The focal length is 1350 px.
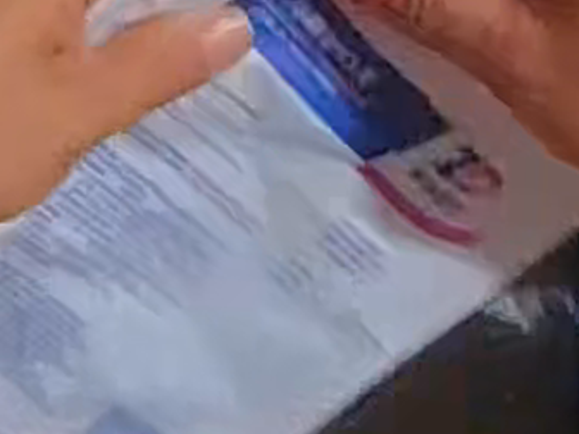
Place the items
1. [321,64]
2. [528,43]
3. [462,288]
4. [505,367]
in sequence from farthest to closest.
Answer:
[505,367] → [462,288] → [321,64] → [528,43]

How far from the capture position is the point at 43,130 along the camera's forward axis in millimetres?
288

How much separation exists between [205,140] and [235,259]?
37 mm

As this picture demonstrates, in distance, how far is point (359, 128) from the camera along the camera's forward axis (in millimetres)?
338

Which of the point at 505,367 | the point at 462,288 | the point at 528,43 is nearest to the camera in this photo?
the point at 528,43

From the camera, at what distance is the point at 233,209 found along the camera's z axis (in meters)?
0.353

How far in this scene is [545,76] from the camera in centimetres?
29.1

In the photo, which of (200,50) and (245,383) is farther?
(245,383)

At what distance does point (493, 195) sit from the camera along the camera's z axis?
1.149 feet

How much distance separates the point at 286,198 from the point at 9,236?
0.072 metres

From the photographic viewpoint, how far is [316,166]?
346mm

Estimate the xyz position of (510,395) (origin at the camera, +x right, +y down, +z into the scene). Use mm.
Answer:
(98, 79, 604)

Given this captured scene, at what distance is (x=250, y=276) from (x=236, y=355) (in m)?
0.027

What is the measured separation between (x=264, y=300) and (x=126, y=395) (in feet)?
0.165

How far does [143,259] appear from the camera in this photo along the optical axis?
0.359 metres

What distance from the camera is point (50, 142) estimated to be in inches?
11.41

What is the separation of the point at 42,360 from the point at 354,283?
0.292 ft

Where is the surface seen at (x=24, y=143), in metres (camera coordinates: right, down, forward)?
(-0.057, -0.016, 0.286)

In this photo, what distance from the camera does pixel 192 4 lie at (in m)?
0.308

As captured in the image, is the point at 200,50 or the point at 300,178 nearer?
the point at 200,50

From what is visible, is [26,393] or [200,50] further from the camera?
[26,393]

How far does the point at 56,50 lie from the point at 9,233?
0.072 meters

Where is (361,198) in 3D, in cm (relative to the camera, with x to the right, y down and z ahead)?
(1.9, -0.5, 35.1)
